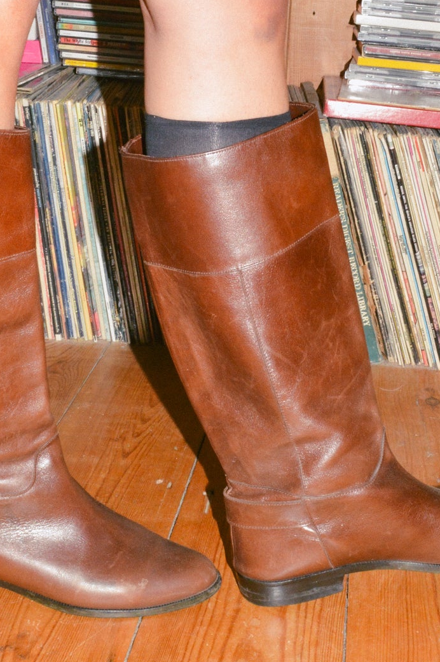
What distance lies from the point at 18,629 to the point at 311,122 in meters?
0.53

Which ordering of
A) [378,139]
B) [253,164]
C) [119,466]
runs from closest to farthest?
[253,164], [119,466], [378,139]

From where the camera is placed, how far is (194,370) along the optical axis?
0.87 m

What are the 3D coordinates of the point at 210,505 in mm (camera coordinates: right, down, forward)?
(-12, 197, 1074)

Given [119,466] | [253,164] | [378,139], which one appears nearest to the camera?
[253,164]

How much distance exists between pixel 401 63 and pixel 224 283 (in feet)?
2.95

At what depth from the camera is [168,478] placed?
1.13m

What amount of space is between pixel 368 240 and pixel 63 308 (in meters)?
0.51

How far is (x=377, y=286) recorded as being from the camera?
150cm

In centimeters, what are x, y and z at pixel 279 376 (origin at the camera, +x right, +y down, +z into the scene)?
(5, 4, 84)

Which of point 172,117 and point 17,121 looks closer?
point 172,117

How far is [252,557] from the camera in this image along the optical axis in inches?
35.2

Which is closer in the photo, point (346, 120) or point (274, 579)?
point (274, 579)

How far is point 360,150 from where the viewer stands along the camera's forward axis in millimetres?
1450

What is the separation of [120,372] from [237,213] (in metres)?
0.69

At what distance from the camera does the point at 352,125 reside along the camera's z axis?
146 centimetres

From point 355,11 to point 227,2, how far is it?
105 centimetres

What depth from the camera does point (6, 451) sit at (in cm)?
84

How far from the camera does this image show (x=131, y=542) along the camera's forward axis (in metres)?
0.89

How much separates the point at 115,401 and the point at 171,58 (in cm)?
61

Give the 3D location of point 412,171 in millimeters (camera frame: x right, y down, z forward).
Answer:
(298, -248, 1444)

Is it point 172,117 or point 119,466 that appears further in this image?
point 119,466

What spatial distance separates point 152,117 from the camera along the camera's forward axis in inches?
34.1
